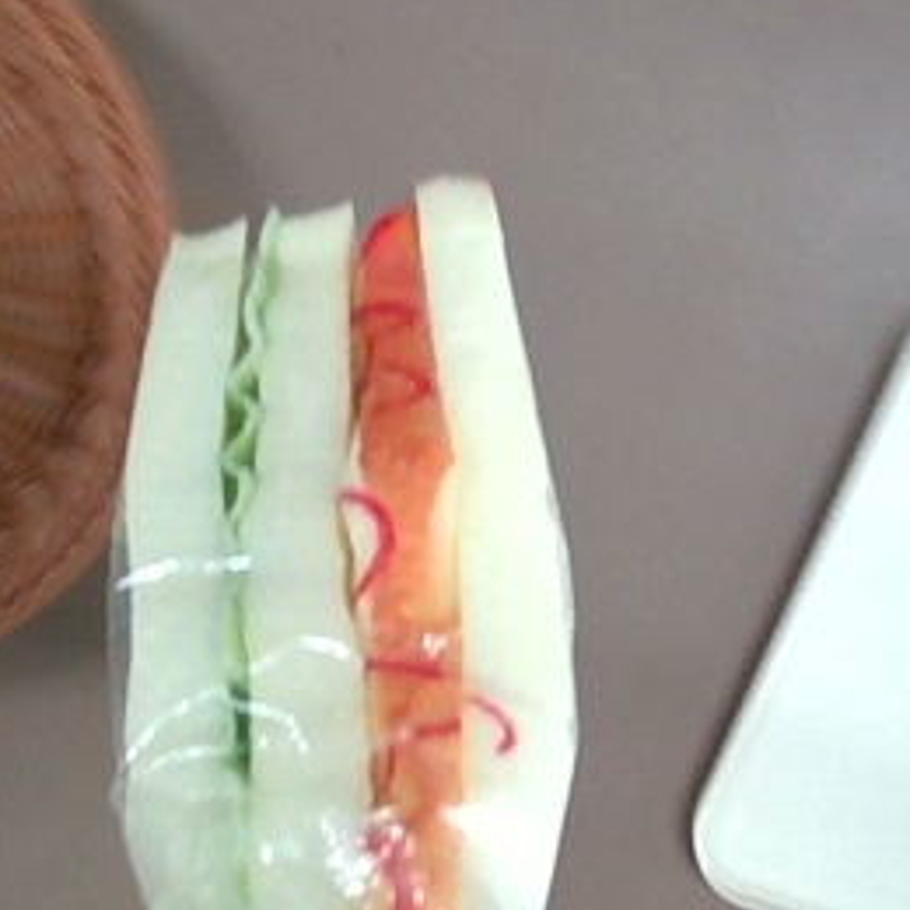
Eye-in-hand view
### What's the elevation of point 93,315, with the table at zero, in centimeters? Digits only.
1.9

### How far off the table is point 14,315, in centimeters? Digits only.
1.7

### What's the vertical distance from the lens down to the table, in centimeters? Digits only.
52.9

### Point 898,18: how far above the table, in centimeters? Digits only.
0.0

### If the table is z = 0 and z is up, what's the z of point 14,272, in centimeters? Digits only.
1.7

